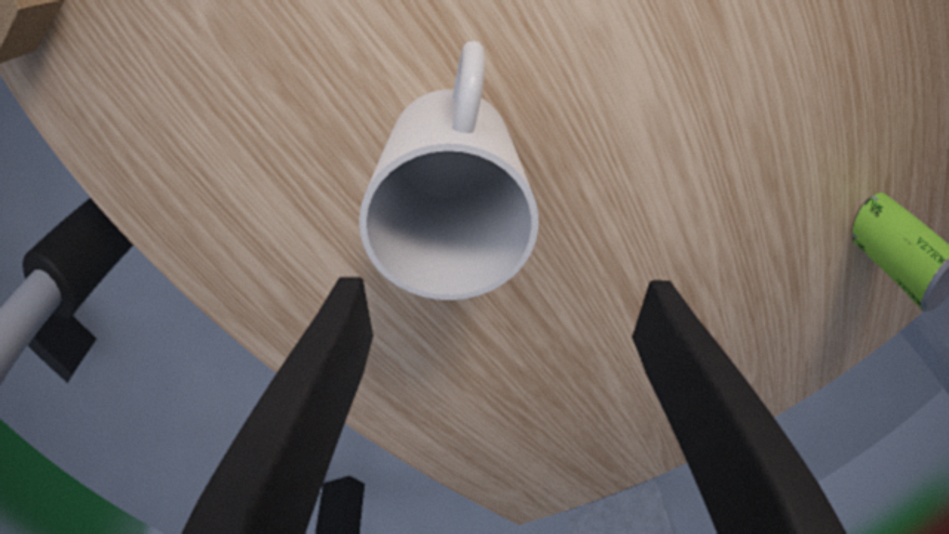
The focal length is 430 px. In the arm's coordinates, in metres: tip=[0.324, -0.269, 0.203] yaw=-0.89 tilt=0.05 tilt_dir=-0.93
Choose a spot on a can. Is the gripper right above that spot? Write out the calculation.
Can: pixel (903, 249)
Going straight down, the gripper lands at: (475, 125)
Gap right in the picture ≈ 0.390 m
Gap up in the picture ≈ -0.048 m
Picture right, in the arm's axes = (cos(yaw), sin(yaw)) = (cos(-0.89), sin(-0.89)) = (0.629, -0.777)
Picture up, in the arm's axes = (-sin(yaw), cos(yaw)) = (0.777, 0.629)
Move = gap right × picture right + gap up × picture up = 0.390 × (0.629, -0.777) + (-0.048) × (0.777, 0.629) = (0.208, -0.333) m
New position = tip + move = (0.324, -0.269) + (0.208, -0.333) = (0.532, -0.602) m
Distance to move = √(0.208² + (-0.333)²) = 0.393 m
Lined up (within 0.02 m)? 0.393 ≥ 0.02, so no
